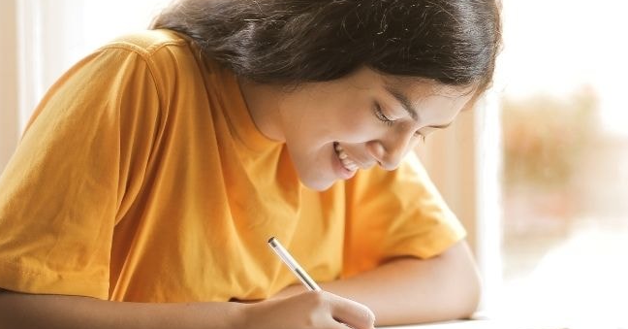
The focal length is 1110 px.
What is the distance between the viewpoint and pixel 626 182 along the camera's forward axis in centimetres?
225

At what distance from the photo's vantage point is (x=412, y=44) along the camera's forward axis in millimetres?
1368

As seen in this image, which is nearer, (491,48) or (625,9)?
(491,48)

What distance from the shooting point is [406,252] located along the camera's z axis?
1.74 meters

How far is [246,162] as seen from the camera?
1.57 meters

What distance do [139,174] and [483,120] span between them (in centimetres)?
97

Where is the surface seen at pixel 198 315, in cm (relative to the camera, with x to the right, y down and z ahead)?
(-13, 17, 128)

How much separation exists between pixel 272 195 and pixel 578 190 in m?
0.90

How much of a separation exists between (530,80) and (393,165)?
857 millimetres

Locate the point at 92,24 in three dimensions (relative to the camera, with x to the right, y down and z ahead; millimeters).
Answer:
(-478, -303, 2452)

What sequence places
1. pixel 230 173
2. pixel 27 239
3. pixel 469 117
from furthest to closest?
pixel 469 117, pixel 230 173, pixel 27 239

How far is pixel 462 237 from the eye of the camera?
1781mm

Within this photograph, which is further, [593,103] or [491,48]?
[593,103]

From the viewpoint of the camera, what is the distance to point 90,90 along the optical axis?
1373mm

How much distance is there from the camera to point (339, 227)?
69.0 inches

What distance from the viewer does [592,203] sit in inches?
89.4

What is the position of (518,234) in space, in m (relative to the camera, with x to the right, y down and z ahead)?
(0.43, 0.15, 2.29)

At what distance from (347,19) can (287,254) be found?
304mm

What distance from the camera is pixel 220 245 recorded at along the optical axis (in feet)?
4.97

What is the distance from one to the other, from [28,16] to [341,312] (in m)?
1.40

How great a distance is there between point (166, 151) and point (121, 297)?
207 mm

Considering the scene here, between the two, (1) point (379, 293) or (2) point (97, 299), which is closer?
(2) point (97, 299)

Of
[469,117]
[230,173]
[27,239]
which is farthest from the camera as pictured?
[469,117]
